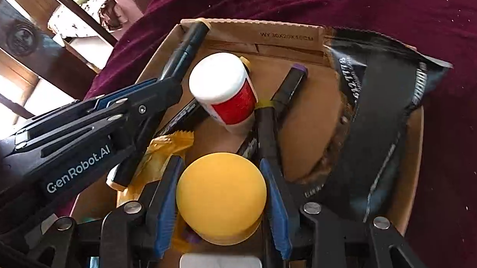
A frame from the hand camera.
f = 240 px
Query: If two balls were rolled at equal speed straight from the camera, one to the black pouch and one to the yellow wrapper, which object would be hit first, the yellow wrapper or the black pouch?
Result: The black pouch
Query: Compared with the black pouch, does the yellow wrapper need the focus ring turned more toward infinity?
Result: Yes
Query: With sorted(objs, key=lambda o: o.x), would the black pouch appear after or before a detection at the image's centre column?
Result: After
Query: Switching this landscape shot to portrait by rotating it 90 degrees to the left, is the black pouch below or above the yellow wrapper?
Result: Above
